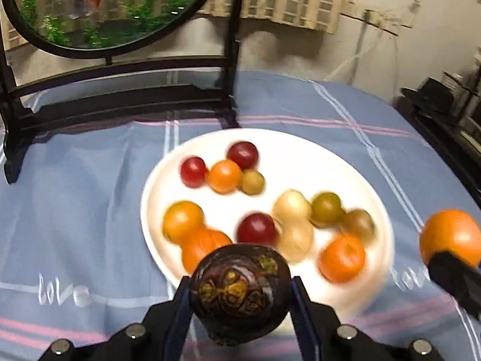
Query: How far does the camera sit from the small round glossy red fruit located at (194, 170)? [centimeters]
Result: 27.0 centimeters.
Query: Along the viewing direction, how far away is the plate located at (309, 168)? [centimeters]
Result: 32.1 centimeters.
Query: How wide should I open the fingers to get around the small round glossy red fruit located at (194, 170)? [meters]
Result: 0.030 meters.
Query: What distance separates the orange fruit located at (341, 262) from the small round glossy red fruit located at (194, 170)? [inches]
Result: 6.8 inches.
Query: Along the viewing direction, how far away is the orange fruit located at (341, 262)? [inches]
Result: 8.2 inches.
